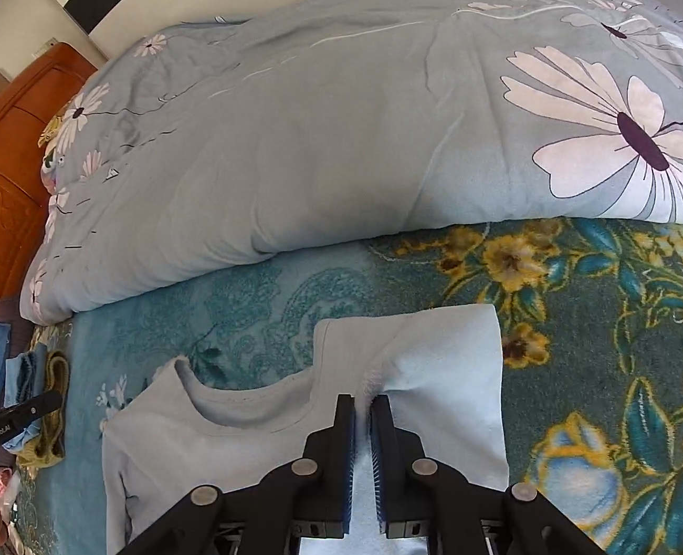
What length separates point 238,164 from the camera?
28.3 centimetres

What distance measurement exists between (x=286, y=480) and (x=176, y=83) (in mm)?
980

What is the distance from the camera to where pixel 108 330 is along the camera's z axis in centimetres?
36.0

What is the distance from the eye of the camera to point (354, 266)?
237mm

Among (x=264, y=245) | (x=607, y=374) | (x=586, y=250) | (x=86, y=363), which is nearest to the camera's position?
(x=607, y=374)

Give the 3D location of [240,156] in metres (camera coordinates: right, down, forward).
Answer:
(-0.097, -0.118, 0.287)

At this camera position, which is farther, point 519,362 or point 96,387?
point 96,387

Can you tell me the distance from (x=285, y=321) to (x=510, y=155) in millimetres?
194

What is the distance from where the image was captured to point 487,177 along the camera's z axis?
0.18 m

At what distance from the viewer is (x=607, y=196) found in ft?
0.48

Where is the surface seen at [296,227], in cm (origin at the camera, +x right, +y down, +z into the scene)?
(-3.3, -3.7, 23.3)

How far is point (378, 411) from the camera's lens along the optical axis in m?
0.10

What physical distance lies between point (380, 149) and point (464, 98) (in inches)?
3.03

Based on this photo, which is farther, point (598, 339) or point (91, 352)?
point (91, 352)

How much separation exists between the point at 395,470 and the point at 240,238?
0.22 m

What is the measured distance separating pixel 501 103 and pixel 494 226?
0.09 m

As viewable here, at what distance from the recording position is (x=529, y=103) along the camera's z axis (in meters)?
0.18

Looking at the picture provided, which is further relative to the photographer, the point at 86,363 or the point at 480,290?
the point at 86,363

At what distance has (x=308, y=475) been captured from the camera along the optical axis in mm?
67

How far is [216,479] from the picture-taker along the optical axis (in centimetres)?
18.8

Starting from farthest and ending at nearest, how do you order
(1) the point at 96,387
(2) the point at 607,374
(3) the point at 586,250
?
(1) the point at 96,387
(3) the point at 586,250
(2) the point at 607,374

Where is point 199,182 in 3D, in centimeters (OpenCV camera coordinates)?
(-14.3, -9.9, 29.6)

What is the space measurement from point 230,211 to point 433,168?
16.7 cm
